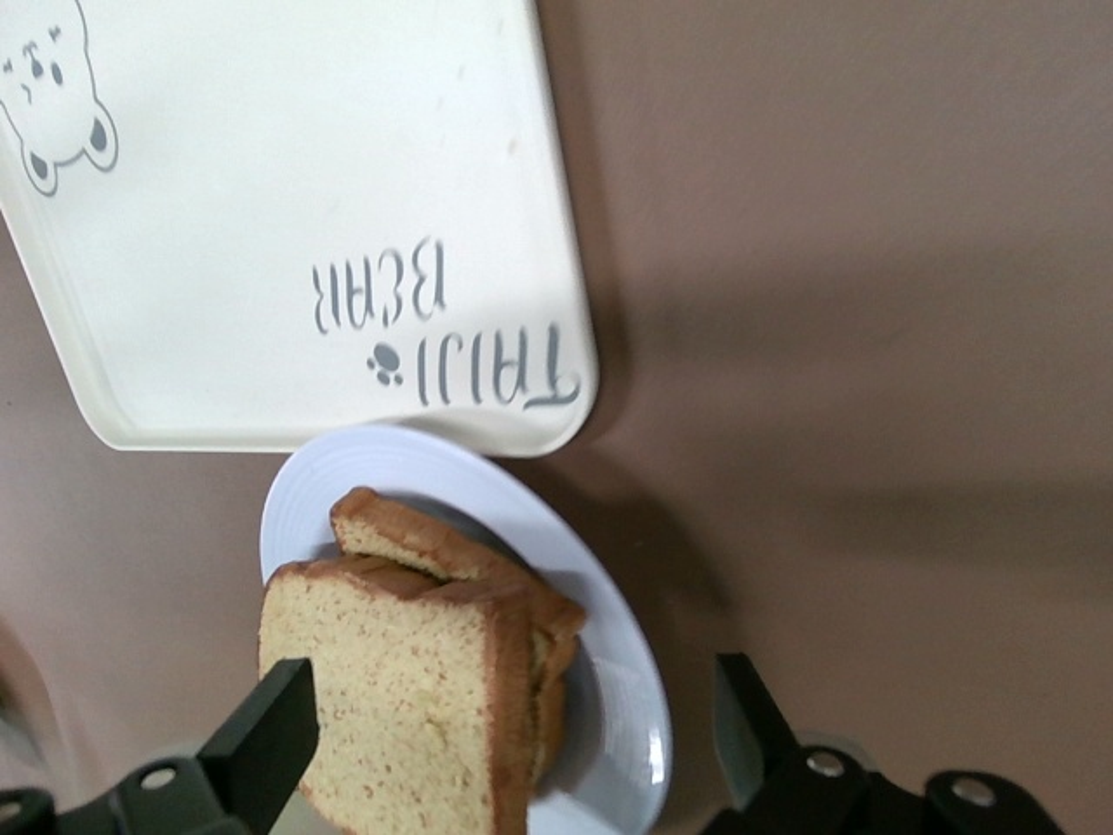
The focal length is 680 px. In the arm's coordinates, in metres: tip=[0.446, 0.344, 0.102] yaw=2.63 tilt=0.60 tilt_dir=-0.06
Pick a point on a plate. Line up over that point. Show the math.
Plate: at (604, 787)
Where the gripper would land: (676, 495)
Gap right in the image ≈ -0.011 m
Gap up in the image ≈ -0.120 m
Image right, in the arm's axes = (cos(yaw), sin(yaw)) = (cos(2.63), sin(2.63)) = (-0.872, 0.490)
Image up, in the arm's axes = (-sin(yaw), cos(yaw)) = (-0.490, -0.872)
Move = gap right * image right + gap up * image up = -0.011 * (-0.872, 0.490) + (-0.120) * (-0.490, -0.872) = (0.068, 0.099) m
Goal = tip + move = (0.446, 0.344) + (0.068, 0.099) = (0.514, 0.443) m
Length of the move = sqrt(0.068^2 + 0.099^2) = 0.120 m
Lined up before the move (within 0.02 m)? 0.120 >= 0.02, so no
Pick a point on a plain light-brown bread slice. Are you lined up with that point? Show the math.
Plain light-brown bread slice: at (419, 660)
Where the gripper would land: (676, 495)
Gap right in the image ≈ -0.068 m
Gap up in the image ≈ -0.053 m
Image right, in the arm's axes = (cos(yaw), sin(yaw)) = (cos(2.63), sin(2.63)) = (-0.872, 0.490)
Image up, in the arm's axes = (-sin(yaw), cos(yaw)) = (-0.490, -0.872)
Move = gap right * image right + gap up * image up = -0.068 * (-0.872, 0.490) + (-0.053) * (-0.490, -0.872) = (0.085, 0.013) m
Goal = tip + move = (0.446, 0.344) + (0.085, 0.013) = (0.531, 0.357) m
Length of the move = sqrt(0.085^2 + 0.013^2) = 0.086 m
Lined up (within 0.02 m)? 0.086 >= 0.02, so no
